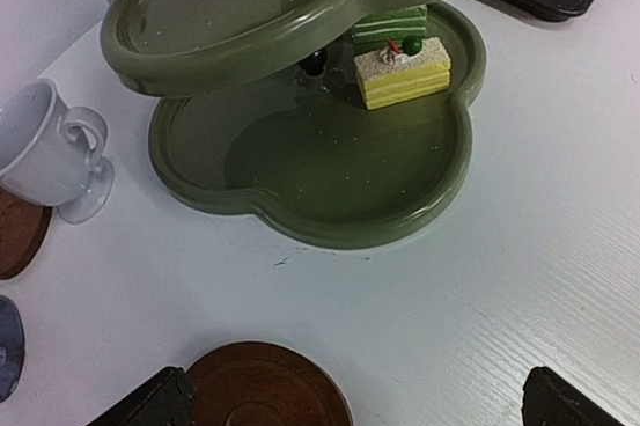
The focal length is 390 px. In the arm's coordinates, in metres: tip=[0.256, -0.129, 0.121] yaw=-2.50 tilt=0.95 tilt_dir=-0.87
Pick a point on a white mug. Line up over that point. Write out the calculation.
White mug: at (46, 142)
Where the gripper would land: (374, 394)
Error right in the image ≈ -0.207 m
Error up in the image ≈ 0.126 m
Image right, in the arm's axes = (cos(yaw), sin(yaw)) = (cos(-2.50), sin(-2.50)) = (-0.801, -0.598)
Image up, in the arm's axes = (-sin(yaw), cos(yaw)) = (0.598, -0.801)
Move = error right × image right + error up × image up = -0.207 × (-0.801, -0.598) + 0.126 × (0.598, -0.801) = (0.241, 0.023) m
New position = tip + move = (0.256, -0.129) + (0.241, 0.023) = (0.497, -0.106) m
Length of the move = √(0.241² + 0.023²) = 0.242 m
Lined up before the move (within 0.02 m)? 0.242 ≥ 0.02, so no
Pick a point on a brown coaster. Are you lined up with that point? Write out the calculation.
Brown coaster: at (17, 235)
Where the gripper would land: (374, 394)
Error right in the image ≈ -0.316 m
Error up in the image ≈ 0.092 m
Image right, in the arm's axes = (cos(yaw), sin(yaw)) = (cos(-2.50), sin(-2.50)) = (-0.801, -0.598)
Image up, in the arm's axes = (-sin(yaw), cos(yaw)) = (0.598, -0.801)
Move = error right × image right + error up × image up = -0.316 × (-0.801, -0.598) + 0.092 × (0.598, -0.801) = (0.308, 0.115) m
New position = tip + move = (0.256, -0.129) + (0.308, 0.115) = (0.564, -0.014) m
Length of the move = √(0.308² + 0.115²) = 0.329 m
Lined up (within 0.02 m)? 0.329 ≥ 0.02, so no
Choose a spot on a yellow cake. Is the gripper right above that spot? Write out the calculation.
Yellow cake: at (404, 73)
Where the gripper would land: (374, 394)
Error right in the image ≈ 0.025 m
Error up in the image ≈ 0.201 m
Image right, in the arm's axes = (cos(yaw), sin(yaw)) = (cos(-2.50), sin(-2.50)) = (-0.801, -0.598)
Image up, in the arm's axes = (-sin(yaw), cos(yaw)) = (0.598, -0.801)
Move = error right × image right + error up × image up = 0.025 × (-0.801, -0.598) + 0.201 × (0.598, -0.801) = (0.100, -0.176) m
New position = tip + move = (0.256, -0.129) + (0.100, -0.176) = (0.356, -0.305) m
Length of the move = √(0.100² + (-0.176)²) = 0.202 m
Lined up (within 0.02 m)? 0.202 ≥ 0.02, so no
